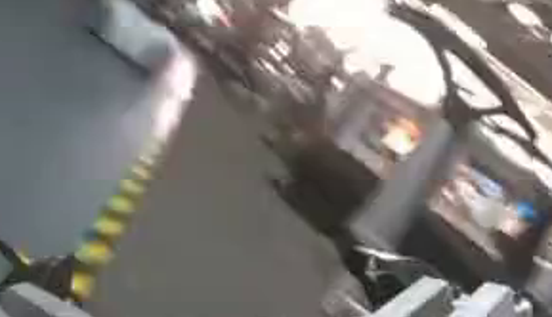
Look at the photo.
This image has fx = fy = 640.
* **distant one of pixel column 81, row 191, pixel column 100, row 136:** pixel column 100, row 136
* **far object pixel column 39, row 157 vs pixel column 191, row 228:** pixel column 191, row 228
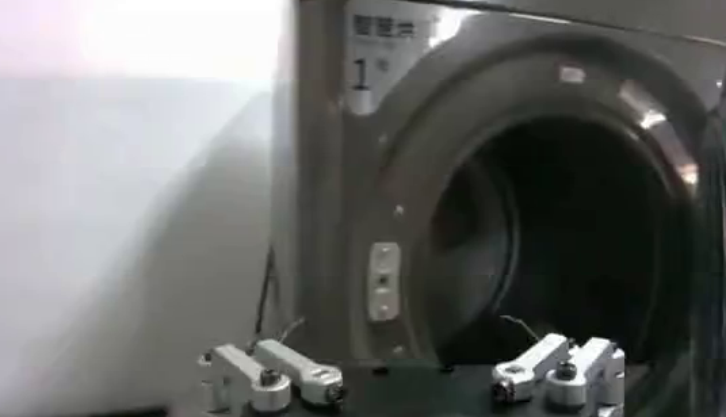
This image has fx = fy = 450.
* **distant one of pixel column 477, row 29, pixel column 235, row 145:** pixel column 235, row 145
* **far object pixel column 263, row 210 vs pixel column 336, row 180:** pixel column 263, row 210
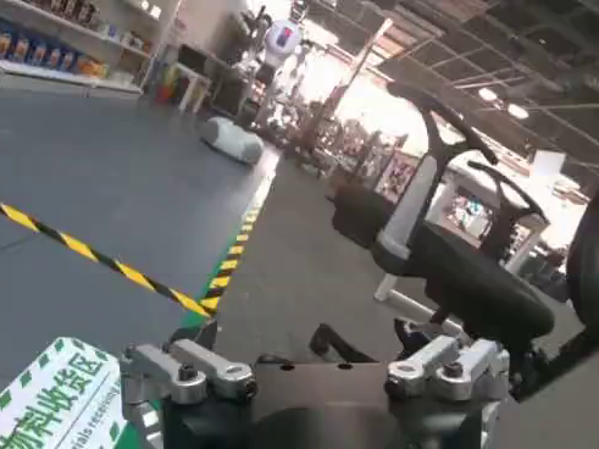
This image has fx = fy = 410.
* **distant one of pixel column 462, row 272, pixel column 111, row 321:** pixel column 111, row 321
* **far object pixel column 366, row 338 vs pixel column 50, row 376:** pixel column 366, row 338
